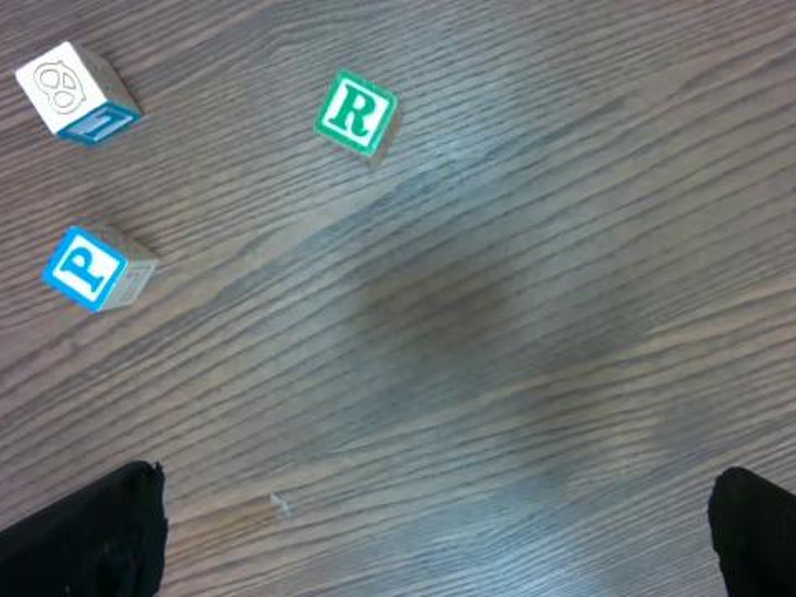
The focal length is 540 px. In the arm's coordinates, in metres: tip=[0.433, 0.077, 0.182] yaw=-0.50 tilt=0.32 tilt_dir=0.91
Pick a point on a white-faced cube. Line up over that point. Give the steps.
White-faced cube: pixel (78, 93)
Where the gripper would land: (436, 322)
Offset right in the image ≈ -0.157 m
Offset up in the image ≈ 0.106 m
Image right, in the arm's axes = (cos(yaw), sin(yaw)) = (cos(-0.50), sin(-0.50)) = (0.878, -0.479)
Image up, in the arm's axes = (-sin(yaw), cos(yaw)) = (0.479, 0.878)
Move = offset right * image right + offset up * image up = -0.157 * (0.878, -0.479) + 0.106 * (0.479, 0.878) = (-0.087, 0.168) m
New position = tip + move = (0.433, 0.077) + (-0.087, 0.168) = (0.346, 0.245) m
Length of the move = sqrt((-0.087)^2 + 0.168^2) = 0.189 m
Lined up before moving (within 0.02 m)? 0.189 >= 0.02, so no
